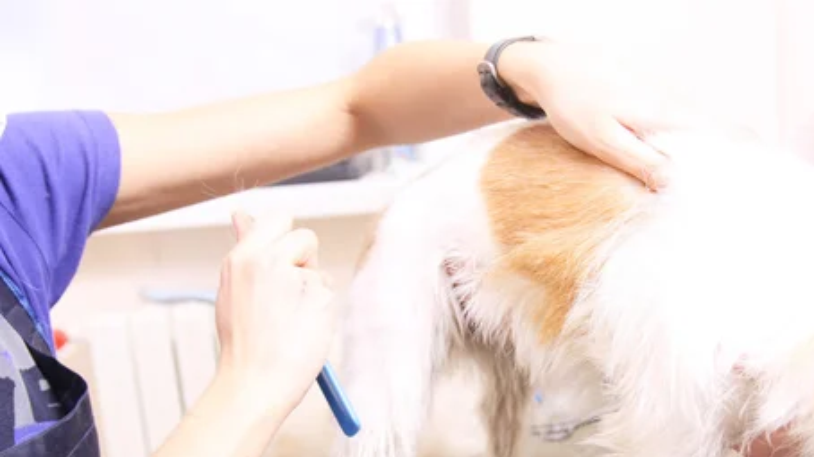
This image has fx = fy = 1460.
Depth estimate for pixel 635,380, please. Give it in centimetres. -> 89.5 cm
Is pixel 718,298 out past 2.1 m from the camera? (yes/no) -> No
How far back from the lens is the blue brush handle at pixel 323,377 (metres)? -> 0.901 m
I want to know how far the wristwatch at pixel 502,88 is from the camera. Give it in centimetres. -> 98.7 cm
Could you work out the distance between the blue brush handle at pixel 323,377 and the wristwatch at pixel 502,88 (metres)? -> 0.238 m
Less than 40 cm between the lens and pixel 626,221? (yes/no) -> No
